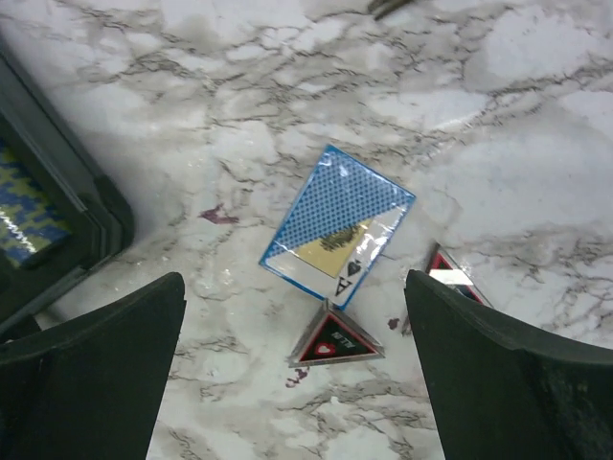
I want to know how far the card deck at pixel column 337, row 223 is from the red-and-black triangle at pixel column 335, row 339. Measure in m.
0.08 meters
Next: pixel column 569, row 414 or pixel column 45, row 72, which is closer to the camera?
pixel column 569, row 414
Work out how far the card deck at pixel column 337, row 223 is from the camera's viewpoint. Measure in m.
0.24 meters
What's the distance to pixel column 456, row 383 from the camera position in m?
0.10 meters
Where along the depth axis is the red-and-black triangle at pixel column 335, row 339, counting from the camera in m?
0.26 meters
Distance, pixel column 580, row 273 to pixel column 311, row 434 in m?
0.23 meters
